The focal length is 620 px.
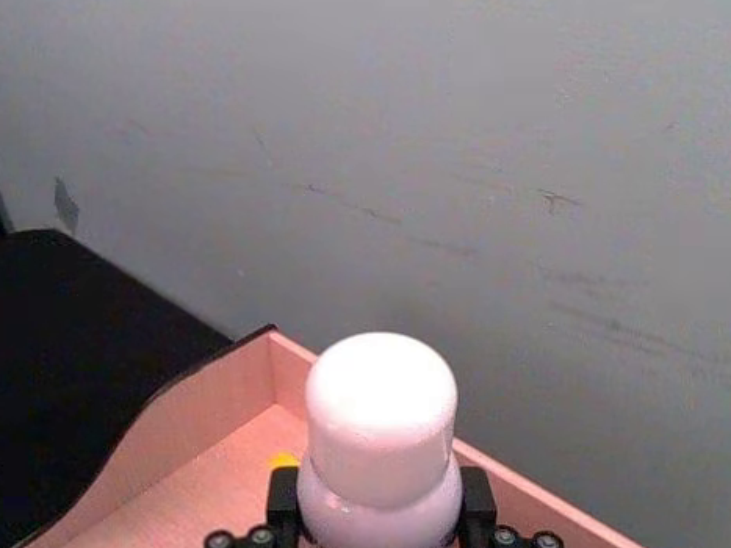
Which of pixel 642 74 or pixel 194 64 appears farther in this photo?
pixel 194 64

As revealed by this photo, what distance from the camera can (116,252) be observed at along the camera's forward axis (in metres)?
0.699

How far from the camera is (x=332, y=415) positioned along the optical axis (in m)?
0.124

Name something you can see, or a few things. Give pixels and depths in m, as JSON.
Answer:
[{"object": "facial cleanser", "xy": [382, 437], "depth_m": 0.121}]

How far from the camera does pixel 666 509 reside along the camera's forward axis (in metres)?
0.333

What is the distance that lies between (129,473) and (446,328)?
0.202 metres

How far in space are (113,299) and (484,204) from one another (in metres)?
0.456

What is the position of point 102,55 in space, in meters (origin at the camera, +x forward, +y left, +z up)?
(0.535, 0.229, 0.190)

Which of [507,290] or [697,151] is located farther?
[507,290]

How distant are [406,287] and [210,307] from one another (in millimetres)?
268

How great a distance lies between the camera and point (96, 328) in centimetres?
59.9

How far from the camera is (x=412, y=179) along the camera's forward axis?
1.175 ft

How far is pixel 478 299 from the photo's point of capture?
0.362 metres

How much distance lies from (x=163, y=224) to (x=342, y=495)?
0.504m

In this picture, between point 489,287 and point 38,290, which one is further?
point 38,290

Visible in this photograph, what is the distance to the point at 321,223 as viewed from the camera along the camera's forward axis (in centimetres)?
43.0

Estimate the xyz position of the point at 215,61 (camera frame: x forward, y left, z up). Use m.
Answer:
(0.434, 0.106, 0.149)

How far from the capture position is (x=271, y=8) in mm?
376
